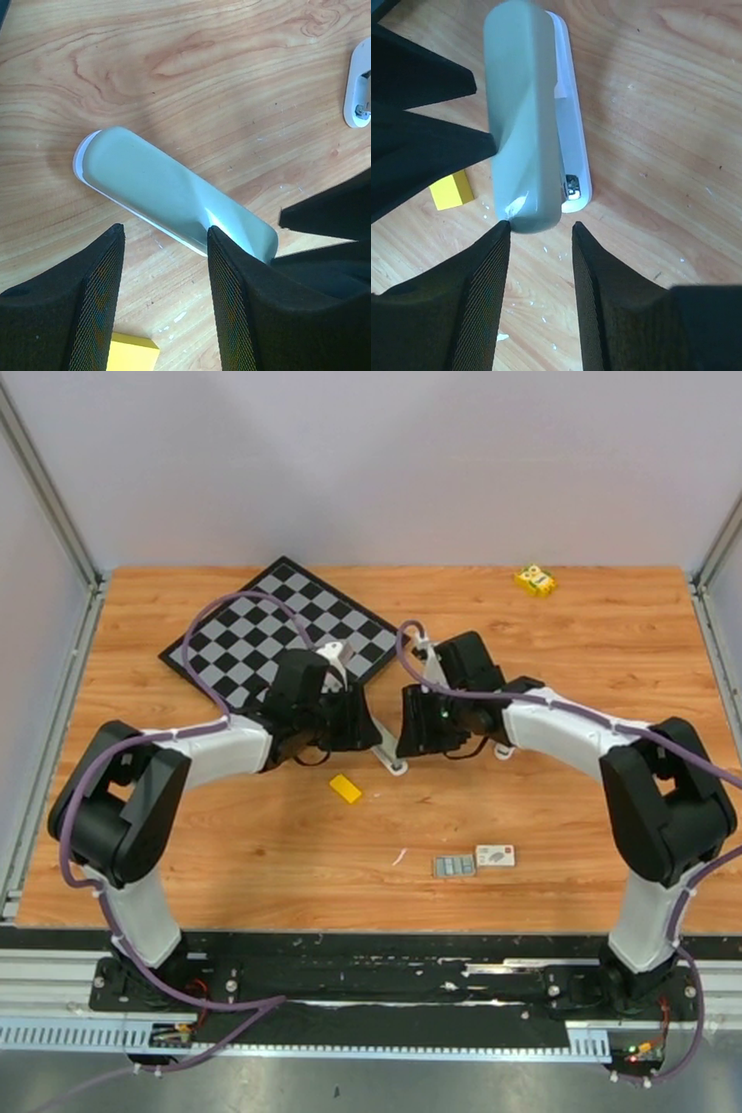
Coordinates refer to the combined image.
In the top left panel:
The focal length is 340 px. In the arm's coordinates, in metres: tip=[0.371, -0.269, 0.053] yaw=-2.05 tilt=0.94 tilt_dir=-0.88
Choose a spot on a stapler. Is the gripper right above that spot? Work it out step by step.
Stapler: at (172, 189)
Where the gripper would land: (164, 230)
Gap right in the picture ~ 0.003 m
Gap up in the picture ~ 0.018 m
Picture right, in the arm's axes = (cos(yaw), sin(yaw)) = (cos(-2.05), sin(-2.05)) = (-0.461, -0.887)
Picture up, in the arm's axes = (-sin(yaw), cos(yaw)) = (0.887, -0.461)
Move = gap right * picture right + gap up * picture up = 0.003 * (-0.461, -0.887) + 0.018 * (0.887, -0.461) = (0.015, -0.011) m
New position = tip + move = (0.371, -0.269) + (0.015, -0.011) = (0.386, -0.280) m
Distance to move = sqrt(0.015**2 + (-0.011)**2) = 0.019 m
Lined up (within 0.02 m)? 0.019 < 0.02, so yes
